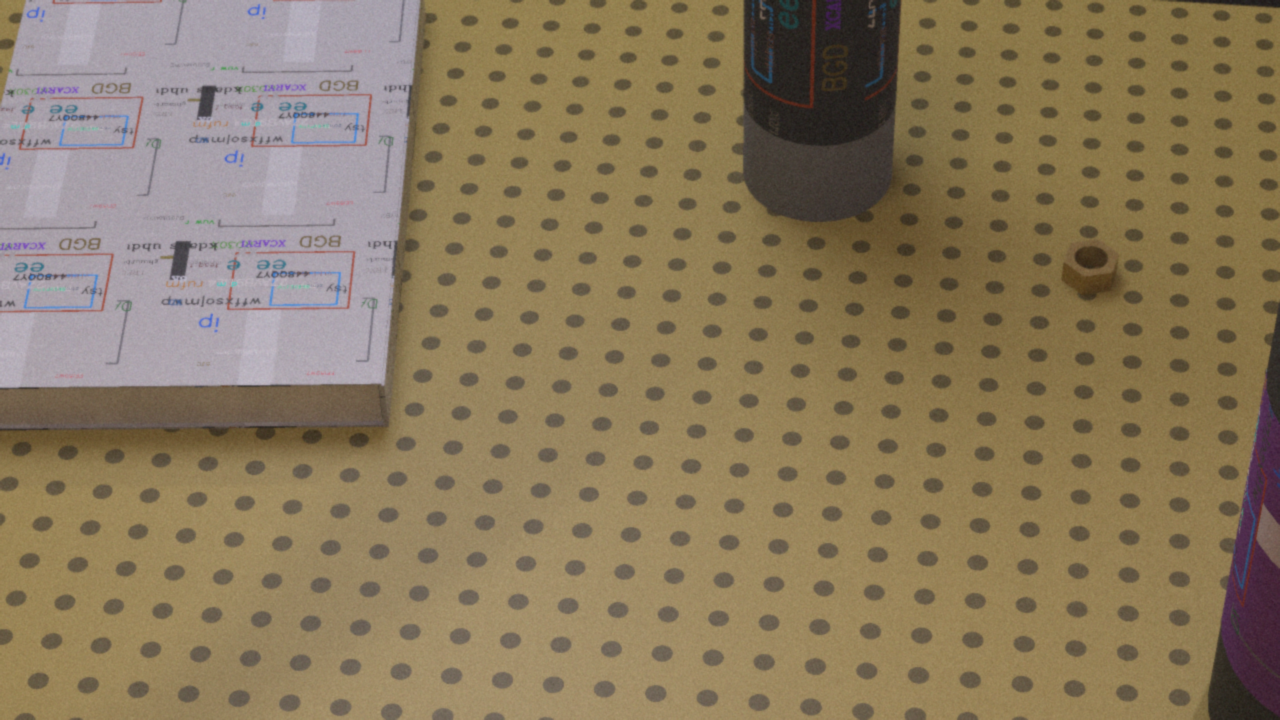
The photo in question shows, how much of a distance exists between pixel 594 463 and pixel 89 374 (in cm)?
18.9

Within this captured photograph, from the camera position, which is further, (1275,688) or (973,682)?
(973,682)

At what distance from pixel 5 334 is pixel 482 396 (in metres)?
0.179

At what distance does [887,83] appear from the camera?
3.780ft

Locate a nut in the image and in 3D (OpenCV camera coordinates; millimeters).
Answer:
[1091, 257], at (175, -40, 1162)

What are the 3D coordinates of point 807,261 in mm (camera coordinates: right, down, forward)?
(65, -38, 1170)

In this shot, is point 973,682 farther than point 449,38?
No

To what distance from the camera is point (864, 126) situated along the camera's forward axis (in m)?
1.156

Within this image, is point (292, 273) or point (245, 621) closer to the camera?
point (245, 621)

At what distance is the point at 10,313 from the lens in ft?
3.692

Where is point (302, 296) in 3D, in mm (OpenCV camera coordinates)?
(-127, -24, 1129)

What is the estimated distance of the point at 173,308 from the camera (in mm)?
1125

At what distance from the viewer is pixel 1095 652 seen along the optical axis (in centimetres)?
102.9

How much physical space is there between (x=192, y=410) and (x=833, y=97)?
0.269 m

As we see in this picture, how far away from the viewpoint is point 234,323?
111.9 centimetres

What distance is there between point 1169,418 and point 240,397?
13.49 inches

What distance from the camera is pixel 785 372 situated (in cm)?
112.7

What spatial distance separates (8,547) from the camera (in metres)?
1.074
